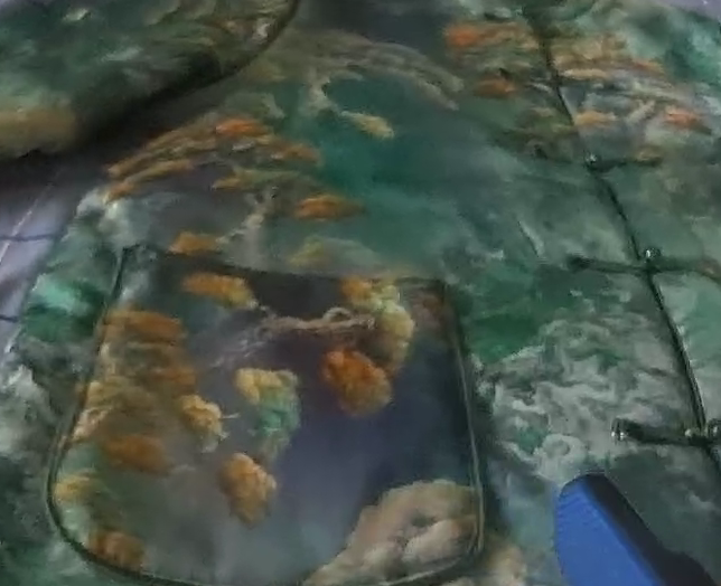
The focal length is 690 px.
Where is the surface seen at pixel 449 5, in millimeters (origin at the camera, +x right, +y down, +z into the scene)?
(74, -224, 508)

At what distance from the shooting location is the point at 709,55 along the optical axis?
492 mm

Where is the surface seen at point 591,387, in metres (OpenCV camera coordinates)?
(0.087, 0.035, 0.248)

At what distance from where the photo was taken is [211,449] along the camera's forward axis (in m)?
0.214

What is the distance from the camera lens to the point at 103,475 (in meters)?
0.198

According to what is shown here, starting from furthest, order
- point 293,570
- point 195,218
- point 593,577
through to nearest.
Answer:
point 195,218 → point 293,570 → point 593,577

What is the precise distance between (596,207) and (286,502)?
0.733ft

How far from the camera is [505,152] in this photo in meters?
0.365

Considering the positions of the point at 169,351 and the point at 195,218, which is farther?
the point at 195,218

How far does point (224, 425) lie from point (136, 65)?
0.764 feet

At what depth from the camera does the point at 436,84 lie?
420 millimetres

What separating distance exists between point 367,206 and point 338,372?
0.333 ft

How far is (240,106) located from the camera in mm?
372

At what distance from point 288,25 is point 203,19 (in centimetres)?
6.0

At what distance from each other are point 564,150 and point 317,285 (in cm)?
19.7

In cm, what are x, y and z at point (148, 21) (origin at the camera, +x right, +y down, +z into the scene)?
(-14.0, -18.6, 43.0)

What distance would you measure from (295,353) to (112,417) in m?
0.068

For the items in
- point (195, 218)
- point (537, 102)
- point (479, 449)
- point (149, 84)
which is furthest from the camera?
point (537, 102)

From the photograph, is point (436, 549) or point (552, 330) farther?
point (552, 330)

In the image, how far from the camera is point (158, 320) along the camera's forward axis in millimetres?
248

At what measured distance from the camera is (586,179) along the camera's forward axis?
0.360 m

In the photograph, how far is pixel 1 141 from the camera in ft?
1.047
